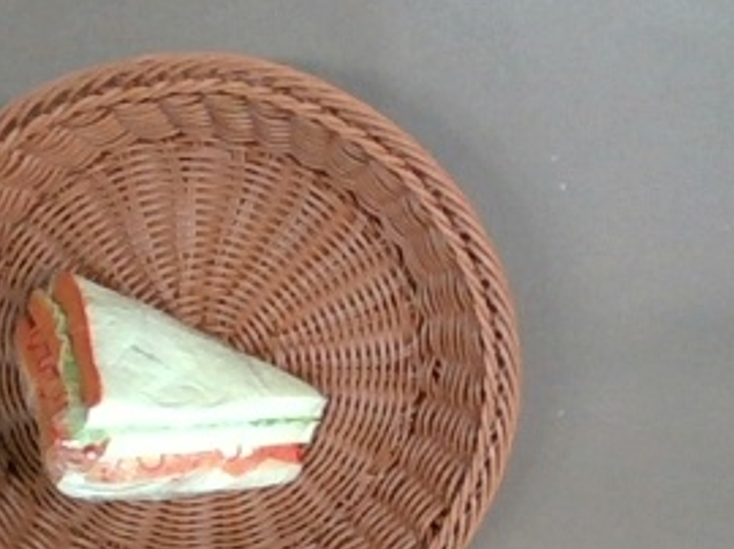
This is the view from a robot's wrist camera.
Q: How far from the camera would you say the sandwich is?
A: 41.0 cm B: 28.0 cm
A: A
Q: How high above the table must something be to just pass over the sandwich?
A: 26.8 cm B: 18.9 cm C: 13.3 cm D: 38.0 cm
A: C
